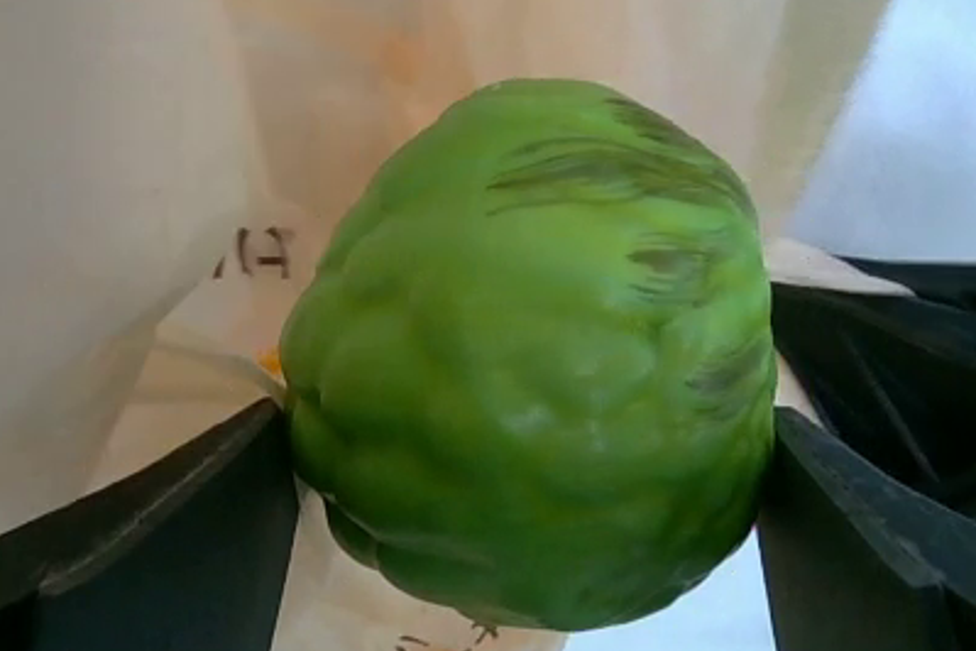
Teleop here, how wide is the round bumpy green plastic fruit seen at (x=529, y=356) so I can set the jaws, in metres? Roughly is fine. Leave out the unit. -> 0.07
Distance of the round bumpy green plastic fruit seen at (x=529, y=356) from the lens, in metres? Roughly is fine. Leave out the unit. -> 0.11
